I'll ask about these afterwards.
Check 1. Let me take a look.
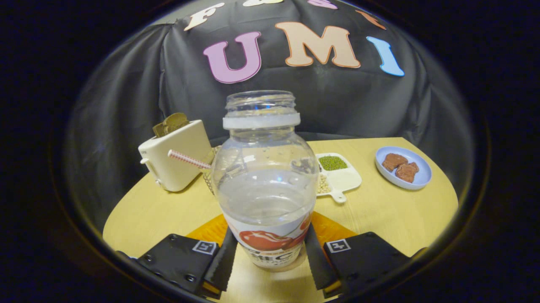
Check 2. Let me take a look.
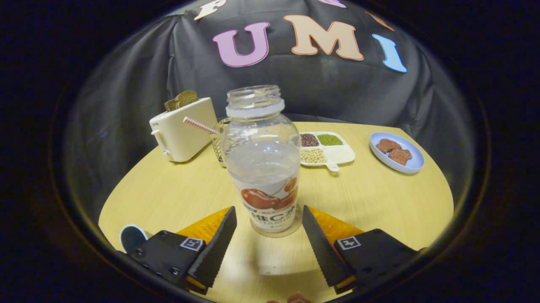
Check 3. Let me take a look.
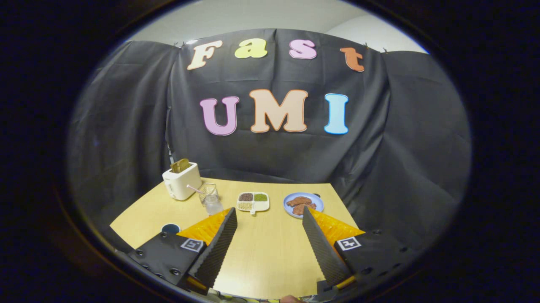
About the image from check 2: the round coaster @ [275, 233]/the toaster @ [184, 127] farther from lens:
the toaster
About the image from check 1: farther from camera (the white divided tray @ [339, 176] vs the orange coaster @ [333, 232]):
the white divided tray
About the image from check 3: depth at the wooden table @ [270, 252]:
13.7 inches
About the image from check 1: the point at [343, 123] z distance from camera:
21.5 inches
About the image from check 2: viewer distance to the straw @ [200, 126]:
9.2 inches
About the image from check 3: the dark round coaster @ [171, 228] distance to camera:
11.7 inches
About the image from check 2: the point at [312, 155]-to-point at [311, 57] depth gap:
4.7 inches
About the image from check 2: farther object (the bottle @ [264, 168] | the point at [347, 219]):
the point at [347, 219]
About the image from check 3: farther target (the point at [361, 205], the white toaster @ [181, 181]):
the point at [361, 205]
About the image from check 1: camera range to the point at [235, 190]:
2.7 inches
